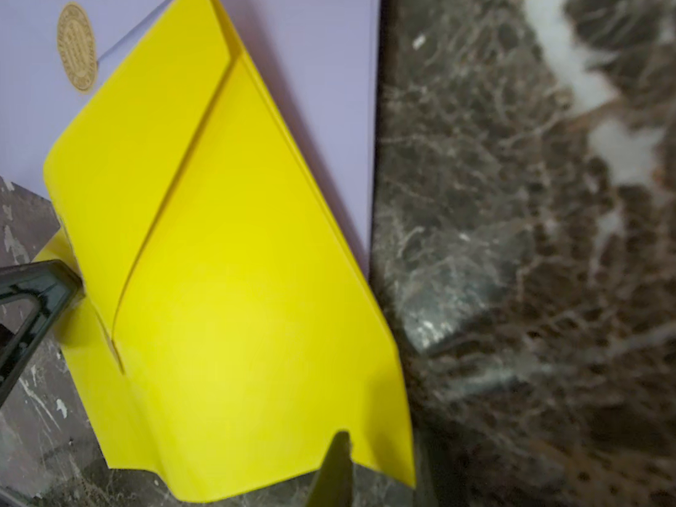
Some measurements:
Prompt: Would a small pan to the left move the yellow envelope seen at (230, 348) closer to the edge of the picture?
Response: no

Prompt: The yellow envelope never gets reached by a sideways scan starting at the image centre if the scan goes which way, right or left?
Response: right

